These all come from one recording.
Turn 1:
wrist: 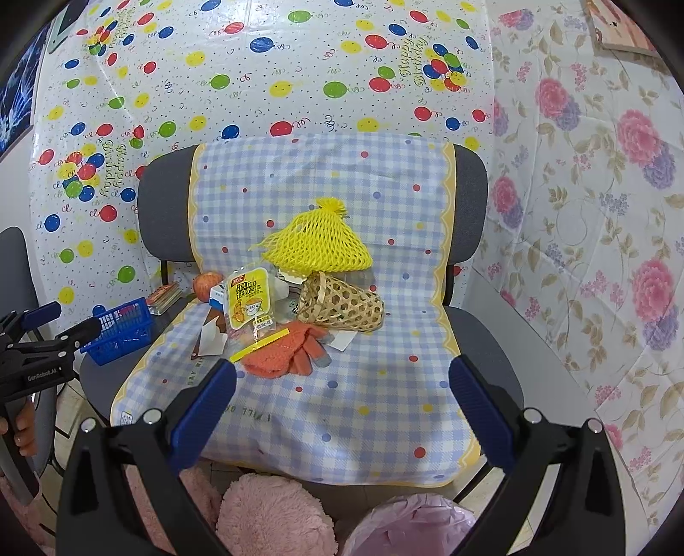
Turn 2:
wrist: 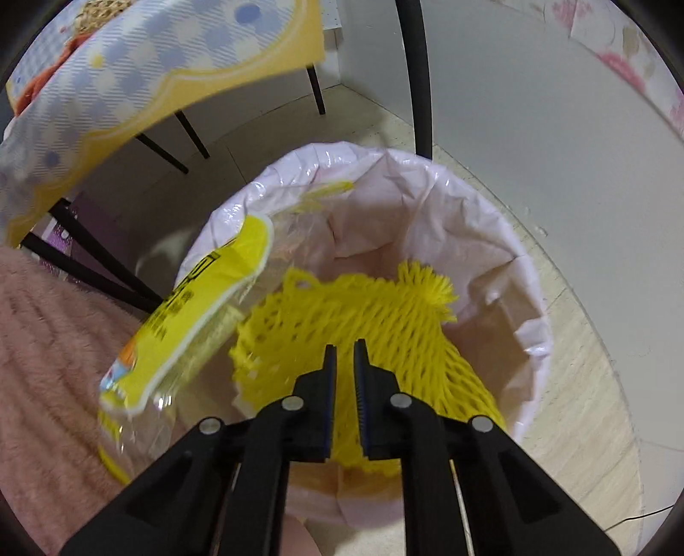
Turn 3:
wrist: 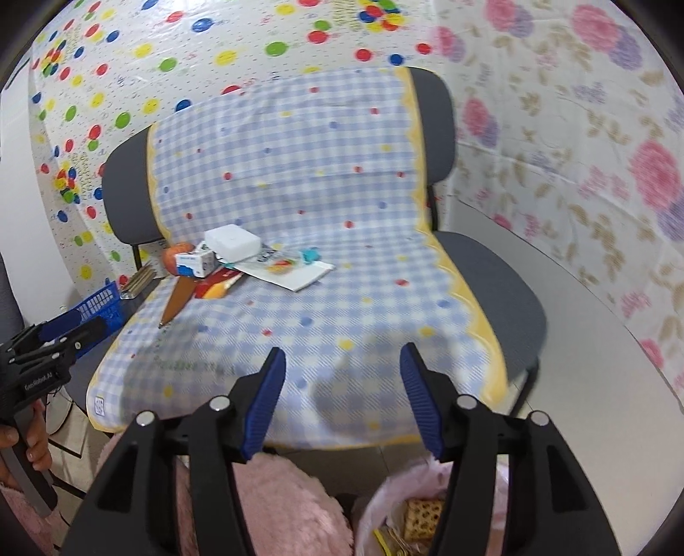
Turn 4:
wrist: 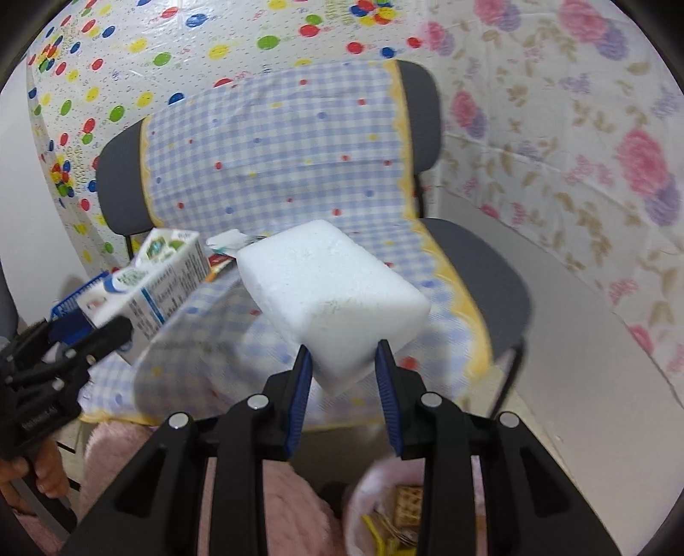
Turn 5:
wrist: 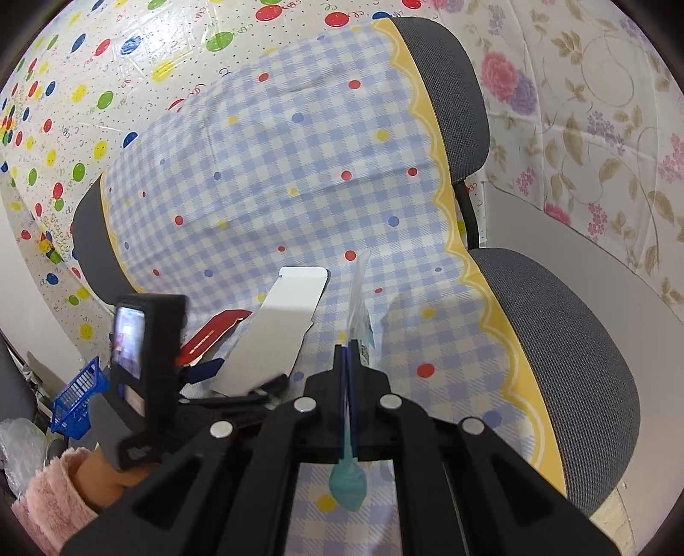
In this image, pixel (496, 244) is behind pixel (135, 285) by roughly 22.4 centimeters.
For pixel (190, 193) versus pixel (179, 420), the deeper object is pixel (190, 193).
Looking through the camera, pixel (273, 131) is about 28.4 centimeters away.
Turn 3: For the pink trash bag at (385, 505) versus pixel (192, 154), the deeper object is pixel (192, 154).
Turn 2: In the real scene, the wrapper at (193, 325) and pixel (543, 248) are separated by 60.2 centimeters, point to point.
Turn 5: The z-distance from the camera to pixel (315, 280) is 37.1 centimeters.
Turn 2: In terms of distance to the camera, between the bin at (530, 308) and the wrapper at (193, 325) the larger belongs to the bin.
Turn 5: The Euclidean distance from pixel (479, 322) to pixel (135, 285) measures 56.5 centimeters.
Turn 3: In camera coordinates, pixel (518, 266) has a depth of 55.9 centimeters.
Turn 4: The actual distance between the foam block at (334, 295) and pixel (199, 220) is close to 49.8 centimeters.
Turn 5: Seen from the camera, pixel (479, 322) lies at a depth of 22.2 centimeters.
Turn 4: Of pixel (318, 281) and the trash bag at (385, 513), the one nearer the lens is pixel (318, 281).
